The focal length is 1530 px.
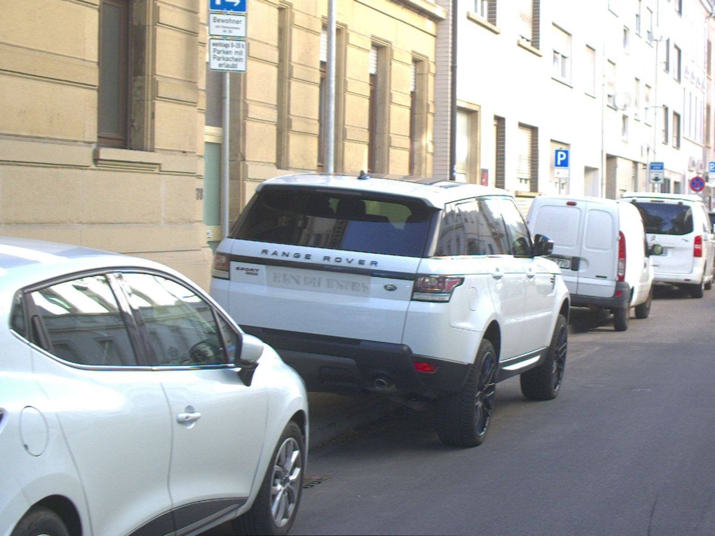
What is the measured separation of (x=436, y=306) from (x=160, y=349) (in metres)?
4.04

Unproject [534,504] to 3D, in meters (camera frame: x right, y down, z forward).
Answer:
(0.99, 1.31, 8.60)

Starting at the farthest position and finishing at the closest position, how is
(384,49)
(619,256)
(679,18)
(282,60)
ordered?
(679,18) → (384,49) → (619,256) → (282,60)

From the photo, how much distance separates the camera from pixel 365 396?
1022 cm

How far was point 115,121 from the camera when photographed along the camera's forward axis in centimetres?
1395

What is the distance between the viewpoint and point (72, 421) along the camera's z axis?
5.21m

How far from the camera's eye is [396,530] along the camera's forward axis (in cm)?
793

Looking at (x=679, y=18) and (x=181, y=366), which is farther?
(x=679, y=18)

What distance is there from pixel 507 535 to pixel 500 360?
3182 mm

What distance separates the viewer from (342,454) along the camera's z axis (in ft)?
34.6

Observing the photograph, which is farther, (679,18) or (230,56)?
(679,18)

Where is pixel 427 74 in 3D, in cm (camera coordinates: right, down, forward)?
(118, -326, 2593)

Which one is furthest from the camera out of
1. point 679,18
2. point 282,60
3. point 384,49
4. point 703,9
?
point 703,9

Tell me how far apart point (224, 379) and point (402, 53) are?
1764cm

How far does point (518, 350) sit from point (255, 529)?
453cm

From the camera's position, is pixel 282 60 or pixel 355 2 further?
pixel 355 2

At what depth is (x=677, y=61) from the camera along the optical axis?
60.3 m

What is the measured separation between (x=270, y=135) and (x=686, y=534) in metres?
10.4

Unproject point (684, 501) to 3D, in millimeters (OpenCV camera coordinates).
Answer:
(1861, 1321, 8765)

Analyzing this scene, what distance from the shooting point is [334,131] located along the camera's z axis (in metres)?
21.8

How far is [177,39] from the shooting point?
46.5 ft

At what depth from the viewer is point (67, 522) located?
538 centimetres

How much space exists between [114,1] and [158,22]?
58 cm
